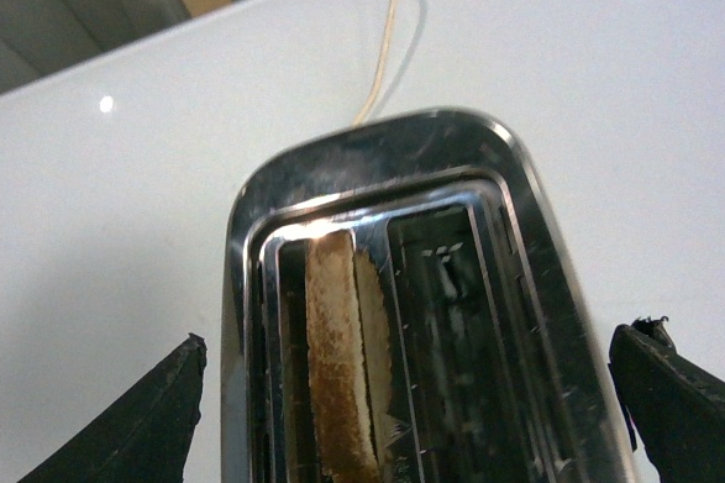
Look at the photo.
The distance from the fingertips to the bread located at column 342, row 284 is 3.0 inches.
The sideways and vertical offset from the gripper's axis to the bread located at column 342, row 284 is 0.4 inches left and 1.4 inches down.
